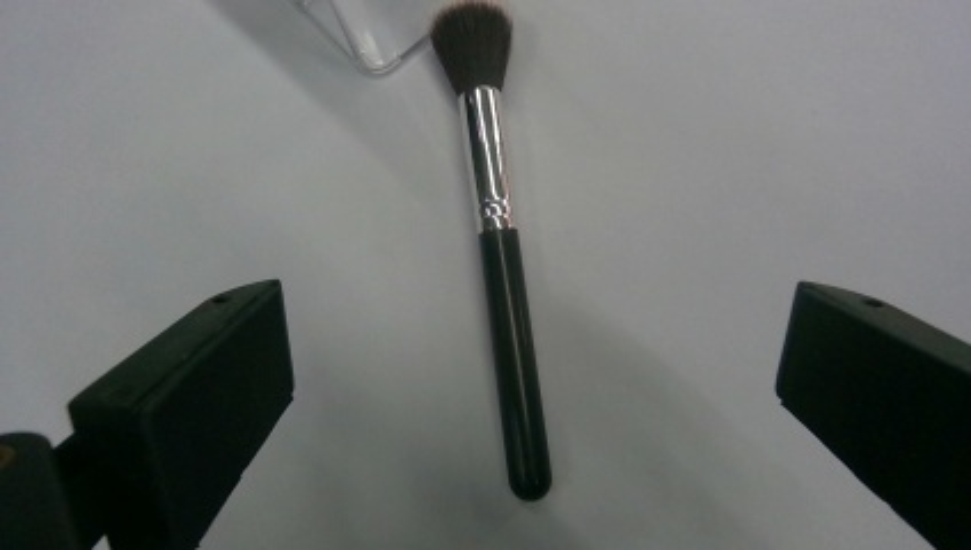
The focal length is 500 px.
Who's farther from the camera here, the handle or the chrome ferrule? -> chrome ferrule
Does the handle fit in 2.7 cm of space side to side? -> Yes
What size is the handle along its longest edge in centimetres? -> 7.5
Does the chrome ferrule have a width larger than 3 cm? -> No
